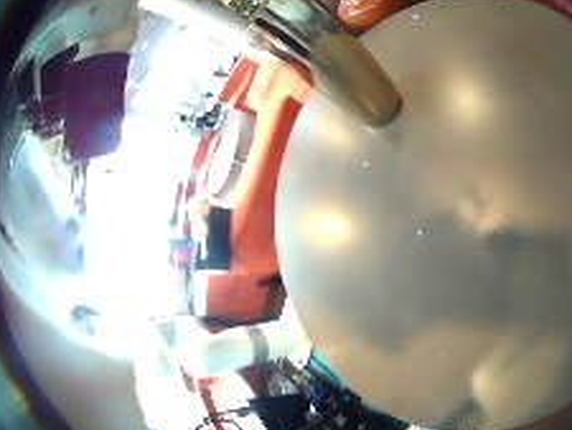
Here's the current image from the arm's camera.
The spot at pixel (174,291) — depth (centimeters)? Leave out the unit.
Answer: 348.0
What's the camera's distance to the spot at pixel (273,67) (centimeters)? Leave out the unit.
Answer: 182.5
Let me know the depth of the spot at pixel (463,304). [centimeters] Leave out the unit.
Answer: 16.4
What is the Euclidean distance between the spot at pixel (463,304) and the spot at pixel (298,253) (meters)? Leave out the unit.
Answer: 0.343
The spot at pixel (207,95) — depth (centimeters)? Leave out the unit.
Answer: 442.5
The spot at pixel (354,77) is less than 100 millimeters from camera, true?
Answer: no
